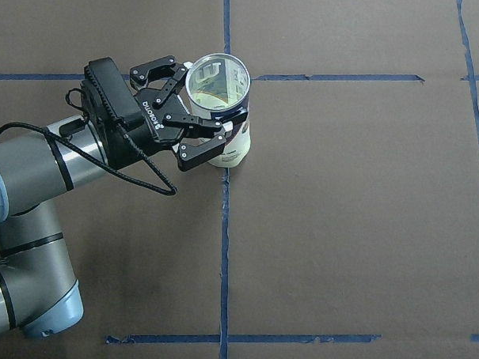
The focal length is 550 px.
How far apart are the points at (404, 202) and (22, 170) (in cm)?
54.1
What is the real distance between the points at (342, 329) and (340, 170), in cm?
23.1
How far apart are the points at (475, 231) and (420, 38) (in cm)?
33.0
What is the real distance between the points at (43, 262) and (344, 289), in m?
0.407
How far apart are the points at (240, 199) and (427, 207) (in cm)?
27.9
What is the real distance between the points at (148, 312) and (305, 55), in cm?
46.8
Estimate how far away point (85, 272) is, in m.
0.788
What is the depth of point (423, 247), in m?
0.800
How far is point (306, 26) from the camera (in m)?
0.934
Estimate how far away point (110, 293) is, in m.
0.779
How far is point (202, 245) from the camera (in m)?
0.799
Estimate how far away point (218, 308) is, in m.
0.768
